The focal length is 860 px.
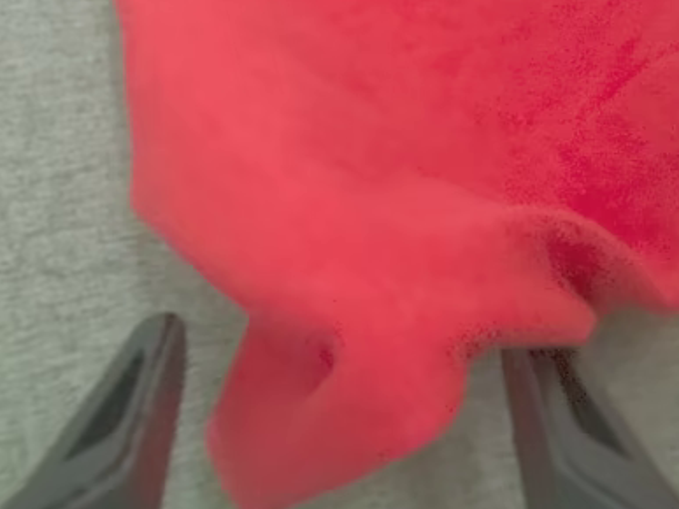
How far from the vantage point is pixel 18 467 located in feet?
0.389

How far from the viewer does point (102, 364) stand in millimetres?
127

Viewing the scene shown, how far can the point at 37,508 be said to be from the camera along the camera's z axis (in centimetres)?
7.7

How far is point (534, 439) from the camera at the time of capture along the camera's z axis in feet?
0.301

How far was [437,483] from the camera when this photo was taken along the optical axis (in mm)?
122
